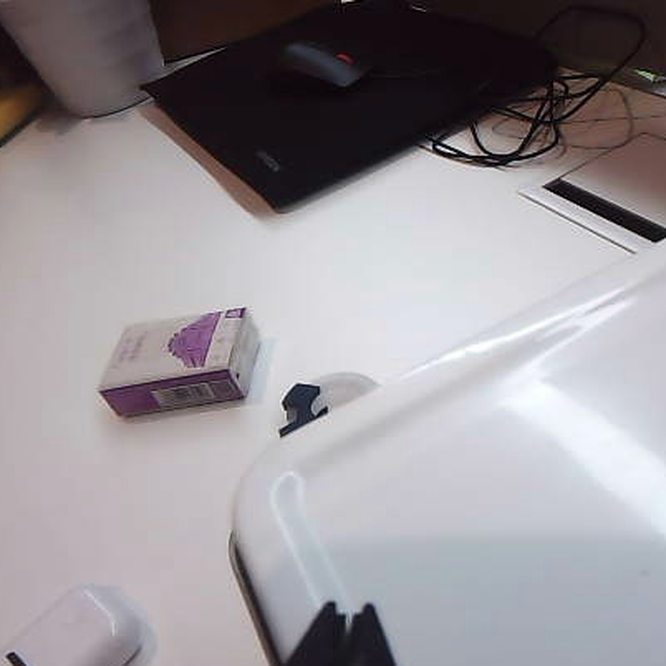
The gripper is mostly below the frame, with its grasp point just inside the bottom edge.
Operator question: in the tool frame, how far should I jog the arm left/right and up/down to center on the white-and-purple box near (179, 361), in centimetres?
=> 12.8 centimetres to the left, then 14.1 centimetres down
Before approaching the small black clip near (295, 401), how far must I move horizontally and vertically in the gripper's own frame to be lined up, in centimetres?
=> 6.0 centimetres to the left, then 14.1 centimetres down
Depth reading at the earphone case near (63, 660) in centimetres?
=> 29.0 centimetres
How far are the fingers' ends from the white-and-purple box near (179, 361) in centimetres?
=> 33.7 centimetres
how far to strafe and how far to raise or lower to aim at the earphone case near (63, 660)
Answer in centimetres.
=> 13.1 centimetres to the left, then 17.4 centimetres down
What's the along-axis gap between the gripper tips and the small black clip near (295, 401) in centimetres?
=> 24.3 centimetres
